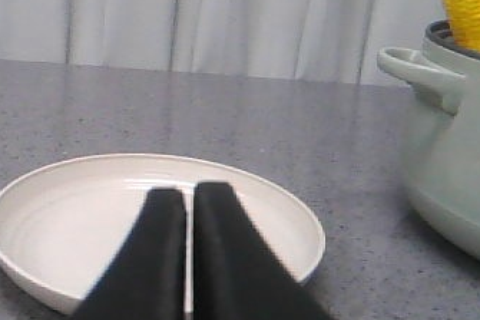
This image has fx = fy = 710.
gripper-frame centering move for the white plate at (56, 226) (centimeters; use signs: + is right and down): [-7.3, 17.7]
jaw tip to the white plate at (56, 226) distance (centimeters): 31.8
